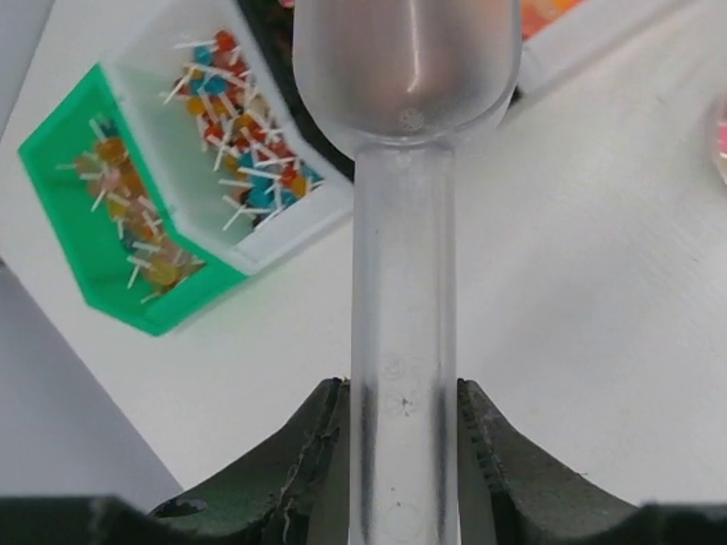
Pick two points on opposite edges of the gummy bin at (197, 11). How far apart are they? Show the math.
Real span ~ 18.8 cm
Edges: (144, 21), (289, 254)
Apparent span = sqrt((289 - 144)**2 + (254 - 21)**2) = 274 px
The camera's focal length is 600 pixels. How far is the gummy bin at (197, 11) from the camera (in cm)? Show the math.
Depth = focal length * real span / apparent span = 600 * 18.8 / 274 = 41.2 cm
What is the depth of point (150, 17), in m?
0.405
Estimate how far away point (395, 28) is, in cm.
13.1
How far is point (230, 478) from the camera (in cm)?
8.5
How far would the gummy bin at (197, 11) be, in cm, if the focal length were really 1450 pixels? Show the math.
Depth = focal length * real span / apparent span = 1450 * 18.8 / 274 = 99.5 cm
